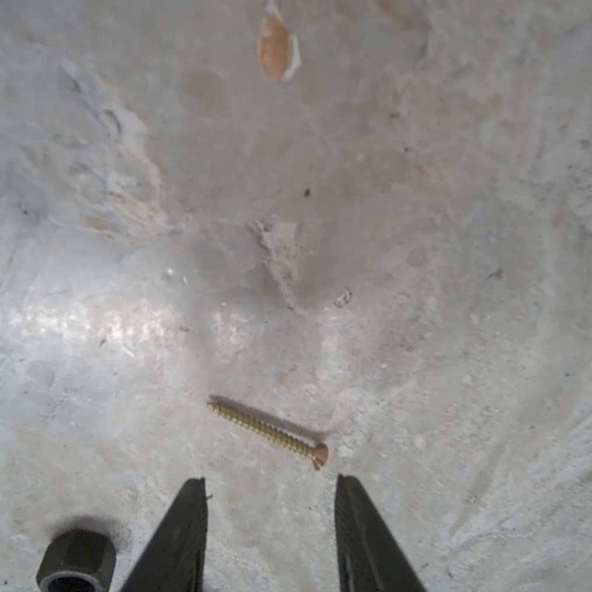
**How far ahead, along the approach direction, is the brass screw from the gripper fingers (inches)? A rough figure will do.**
~1 in

**What is the separation between the fingertips and the black hex nut (inches)? A rough figure will do.**
~3 in

